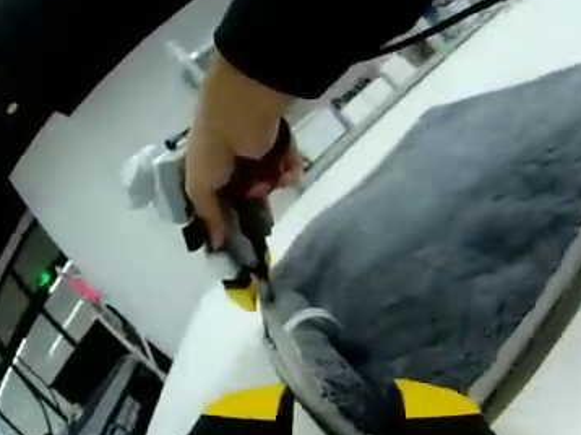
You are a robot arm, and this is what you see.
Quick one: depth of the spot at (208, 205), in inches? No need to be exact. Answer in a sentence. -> The spot at (208, 205) is at a depth of 11 in.
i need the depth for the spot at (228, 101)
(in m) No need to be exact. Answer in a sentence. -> Seen from the camera, the spot at (228, 101) lies at a depth of 0.22 m.
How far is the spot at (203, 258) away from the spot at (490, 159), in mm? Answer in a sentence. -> The actual distance between the spot at (203, 258) and the spot at (490, 159) is close to 2545 mm.
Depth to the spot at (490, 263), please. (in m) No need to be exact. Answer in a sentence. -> The z-distance from the camera to the spot at (490, 263) is 0.14 m.
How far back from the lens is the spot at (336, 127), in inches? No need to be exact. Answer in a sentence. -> The camera sees the spot at (336, 127) at a depth of 95 in.
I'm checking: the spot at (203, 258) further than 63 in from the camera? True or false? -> true
